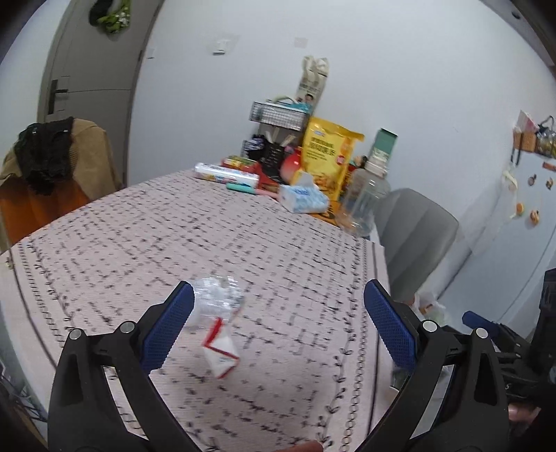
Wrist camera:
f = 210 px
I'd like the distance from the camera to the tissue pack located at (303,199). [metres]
0.595 metres.
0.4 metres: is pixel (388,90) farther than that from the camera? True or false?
True.
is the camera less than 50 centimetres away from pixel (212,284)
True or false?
True.
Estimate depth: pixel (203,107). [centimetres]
112.2 centimetres.
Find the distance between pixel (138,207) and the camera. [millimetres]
415 millimetres.
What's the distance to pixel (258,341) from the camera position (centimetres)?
24.2 centimetres.
